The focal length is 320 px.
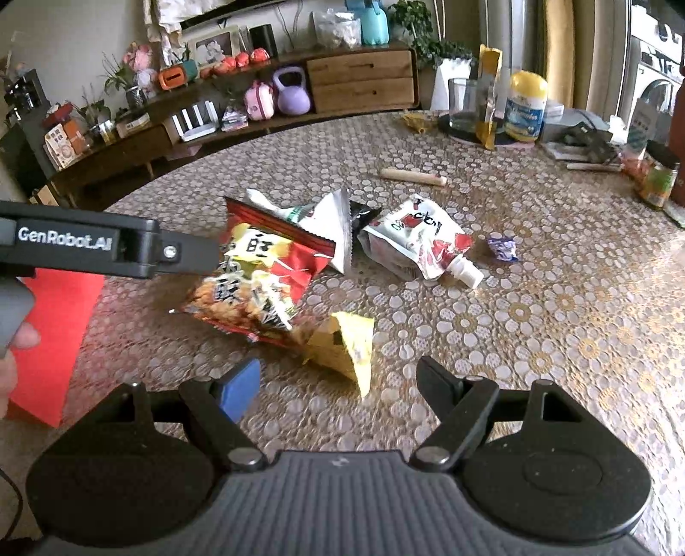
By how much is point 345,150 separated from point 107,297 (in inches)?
14.78

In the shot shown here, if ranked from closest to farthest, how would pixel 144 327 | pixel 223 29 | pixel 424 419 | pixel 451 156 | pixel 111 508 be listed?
pixel 111 508, pixel 424 419, pixel 144 327, pixel 451 156, pixel 223 29

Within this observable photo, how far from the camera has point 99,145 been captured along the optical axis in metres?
1.496

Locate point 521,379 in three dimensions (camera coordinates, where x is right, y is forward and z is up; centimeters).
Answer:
(12.7, 19.0, -6.5)

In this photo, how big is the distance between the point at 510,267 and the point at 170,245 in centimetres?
25.9

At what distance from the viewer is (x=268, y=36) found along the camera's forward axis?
129.4cm

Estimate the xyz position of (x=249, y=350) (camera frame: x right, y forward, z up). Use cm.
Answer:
(-6.9, 23.9, -5.0)

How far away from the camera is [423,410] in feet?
0.624

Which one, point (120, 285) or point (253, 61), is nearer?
point (120, 285)

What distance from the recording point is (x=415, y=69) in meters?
1.246

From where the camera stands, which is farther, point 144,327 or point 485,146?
point 485,146

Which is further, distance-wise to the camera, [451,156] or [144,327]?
[451,156]

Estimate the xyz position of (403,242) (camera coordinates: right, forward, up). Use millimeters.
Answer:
(51, 247, 34)

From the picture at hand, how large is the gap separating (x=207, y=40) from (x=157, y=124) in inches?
22.85

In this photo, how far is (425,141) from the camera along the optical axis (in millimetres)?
423

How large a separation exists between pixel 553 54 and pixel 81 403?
1.810m

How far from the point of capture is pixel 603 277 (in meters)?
0.228

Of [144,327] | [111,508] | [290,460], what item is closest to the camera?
[111,508]

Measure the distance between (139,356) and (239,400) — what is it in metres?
0.210

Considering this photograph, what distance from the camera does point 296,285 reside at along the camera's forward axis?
243mm

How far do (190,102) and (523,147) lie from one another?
5.803 feet

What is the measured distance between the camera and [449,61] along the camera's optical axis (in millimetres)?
1178

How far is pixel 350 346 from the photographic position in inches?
7.19
